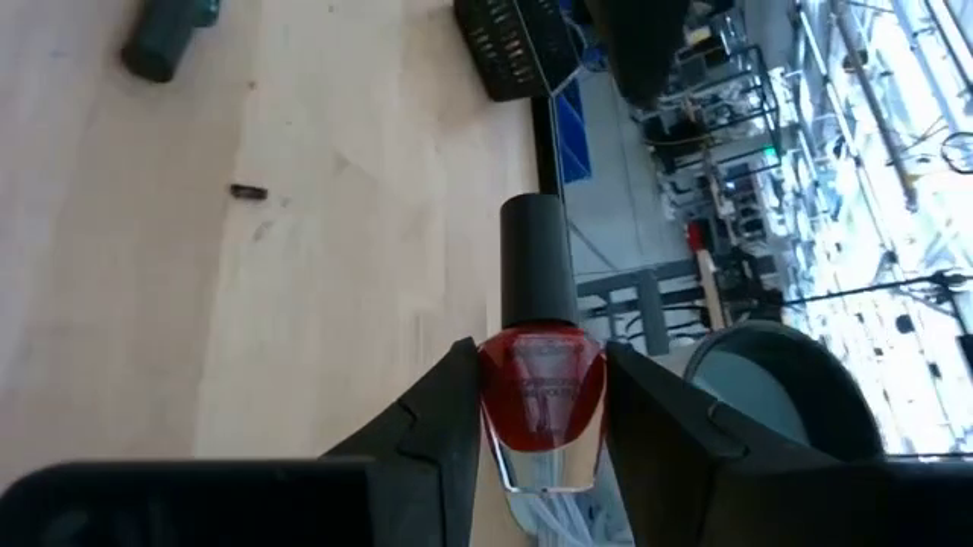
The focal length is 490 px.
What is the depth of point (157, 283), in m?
0.155
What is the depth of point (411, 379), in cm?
25.4
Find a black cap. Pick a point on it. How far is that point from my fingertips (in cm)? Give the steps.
Where the fingertips would meet: at (536, 359), depth ≈ 10.9 cm
Black cap: at (538, 290), depth ≈ 10.3 cm
Forward = object depth − fingertip depth = 10.3 − 10.9 = -0.6 cm
Right of the fingertips ≈ 0.0 cm
Down from the fingertips ≈ -1.5 cm
Distance = √(forward² + right² + down²) = √((-0.6)² + 0.0² + (-1.5)²) = 1.6 cm
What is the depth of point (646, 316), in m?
2.460
